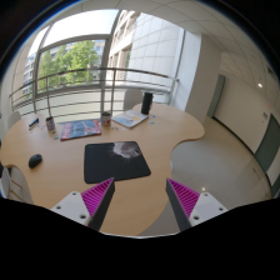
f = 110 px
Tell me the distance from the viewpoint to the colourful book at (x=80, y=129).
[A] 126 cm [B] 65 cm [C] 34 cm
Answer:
B
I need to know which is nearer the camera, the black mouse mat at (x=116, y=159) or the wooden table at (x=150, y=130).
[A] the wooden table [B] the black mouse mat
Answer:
B
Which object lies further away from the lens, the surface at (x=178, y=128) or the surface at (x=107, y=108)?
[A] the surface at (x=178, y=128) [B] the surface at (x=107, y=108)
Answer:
B
